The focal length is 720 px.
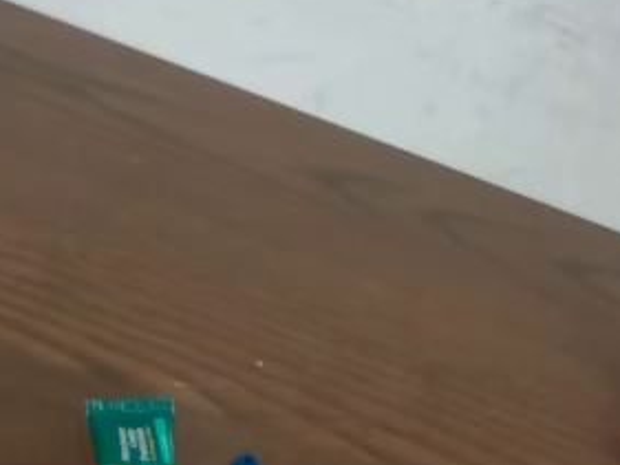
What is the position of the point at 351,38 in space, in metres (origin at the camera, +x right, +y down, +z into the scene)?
(0.035, -0.156, 0.585)

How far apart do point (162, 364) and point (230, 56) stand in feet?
1.123

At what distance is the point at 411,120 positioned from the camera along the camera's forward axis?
607 mm

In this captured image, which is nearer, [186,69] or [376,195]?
[376,195]

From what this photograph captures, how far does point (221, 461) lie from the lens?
0.302 m

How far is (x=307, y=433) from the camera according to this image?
32.8 centimetres

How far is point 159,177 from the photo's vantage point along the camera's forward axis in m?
0.471

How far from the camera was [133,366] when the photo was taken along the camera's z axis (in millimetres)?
333

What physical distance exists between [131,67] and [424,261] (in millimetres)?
282

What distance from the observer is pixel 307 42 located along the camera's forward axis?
0.592 m

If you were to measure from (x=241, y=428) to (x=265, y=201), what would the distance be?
195 mm

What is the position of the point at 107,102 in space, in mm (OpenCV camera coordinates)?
(-139, -91, 529)

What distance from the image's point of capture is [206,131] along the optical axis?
1.770 ft

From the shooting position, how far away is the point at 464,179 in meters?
0.610

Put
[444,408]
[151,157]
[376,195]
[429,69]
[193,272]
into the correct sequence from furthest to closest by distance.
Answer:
1. [429,69]
2. [376,195]
3. [151,157]
4. [193,272]
5. [444,408]

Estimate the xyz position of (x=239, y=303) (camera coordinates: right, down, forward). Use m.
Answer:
(-0.036, 0.038, 0.391)

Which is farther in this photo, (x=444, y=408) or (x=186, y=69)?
(x=186, y=69)

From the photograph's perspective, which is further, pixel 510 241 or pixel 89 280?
pixel 510 241

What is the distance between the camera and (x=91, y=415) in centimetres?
29.4

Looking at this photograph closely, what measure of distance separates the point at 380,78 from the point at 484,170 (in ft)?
0.395

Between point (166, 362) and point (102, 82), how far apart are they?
284 mm

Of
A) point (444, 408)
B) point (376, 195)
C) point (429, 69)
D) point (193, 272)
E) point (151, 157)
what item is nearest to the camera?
point (444, 408)

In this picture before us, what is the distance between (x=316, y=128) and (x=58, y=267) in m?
0.282
